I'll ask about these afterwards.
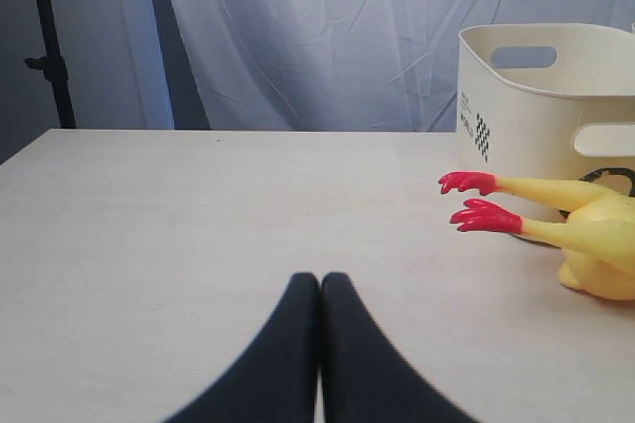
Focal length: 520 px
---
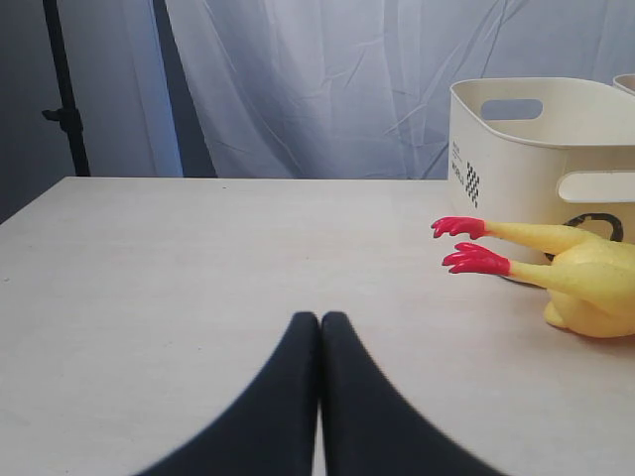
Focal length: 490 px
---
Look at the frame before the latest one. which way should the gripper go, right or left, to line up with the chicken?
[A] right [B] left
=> [A] right
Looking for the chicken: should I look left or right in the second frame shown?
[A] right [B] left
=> [A] right
